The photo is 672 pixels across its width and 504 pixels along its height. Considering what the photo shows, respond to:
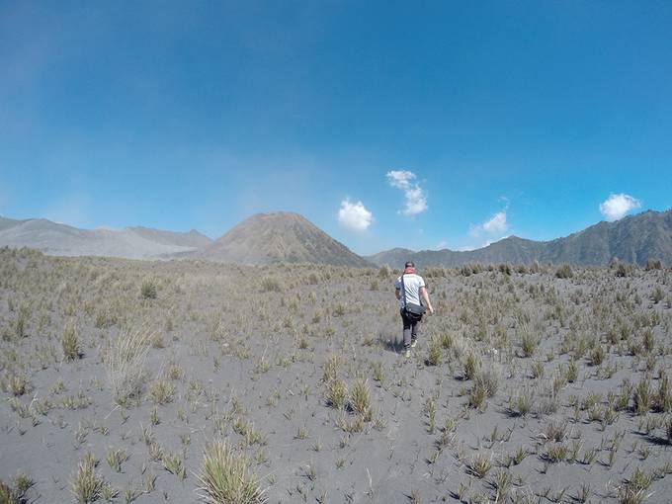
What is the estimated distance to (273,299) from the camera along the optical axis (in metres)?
12.7

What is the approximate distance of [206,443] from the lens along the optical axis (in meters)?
4.39

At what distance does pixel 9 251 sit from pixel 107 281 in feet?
25.6

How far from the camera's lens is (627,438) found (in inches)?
162

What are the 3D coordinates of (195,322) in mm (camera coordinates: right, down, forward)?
(-4349, 2182, 9562)

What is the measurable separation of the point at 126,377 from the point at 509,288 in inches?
482

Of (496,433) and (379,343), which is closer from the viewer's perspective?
(496,433)

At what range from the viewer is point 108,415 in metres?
4.92

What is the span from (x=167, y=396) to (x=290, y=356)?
2.59 metres

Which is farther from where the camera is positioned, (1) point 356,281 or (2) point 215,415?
(1) point 356,281

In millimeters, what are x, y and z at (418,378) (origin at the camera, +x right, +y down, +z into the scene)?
(1626, 2502, 6102)

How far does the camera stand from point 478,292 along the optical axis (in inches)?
469

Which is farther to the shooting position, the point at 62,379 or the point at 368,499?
the point at 62,379

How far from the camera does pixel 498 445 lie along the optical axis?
4277 millimetres

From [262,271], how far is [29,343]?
17585mm

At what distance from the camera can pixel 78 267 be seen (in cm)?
1499

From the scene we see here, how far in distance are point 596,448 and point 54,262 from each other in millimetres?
21326

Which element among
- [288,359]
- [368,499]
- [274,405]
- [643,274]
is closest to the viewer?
[368,499]

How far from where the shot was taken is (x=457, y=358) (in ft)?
22.4

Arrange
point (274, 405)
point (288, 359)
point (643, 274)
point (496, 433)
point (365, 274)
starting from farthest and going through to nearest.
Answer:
point (365, 274) > point (643, 274) > point (288, 359) > point (274, 405) > point (496, 433)

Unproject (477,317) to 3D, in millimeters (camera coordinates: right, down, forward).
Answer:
(4179, 1937, 9125)

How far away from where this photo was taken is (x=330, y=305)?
11.2 metres

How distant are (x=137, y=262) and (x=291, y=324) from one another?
2841 cm
